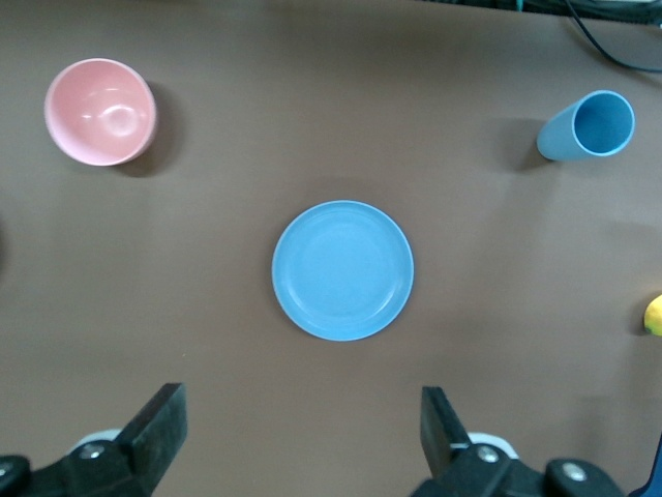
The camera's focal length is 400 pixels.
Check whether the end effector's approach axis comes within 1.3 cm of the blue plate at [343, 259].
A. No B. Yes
A. No
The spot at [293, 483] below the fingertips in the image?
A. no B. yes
B. yes
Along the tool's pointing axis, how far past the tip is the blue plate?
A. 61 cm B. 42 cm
B. 42 cm
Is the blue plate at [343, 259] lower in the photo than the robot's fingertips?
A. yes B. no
B. no
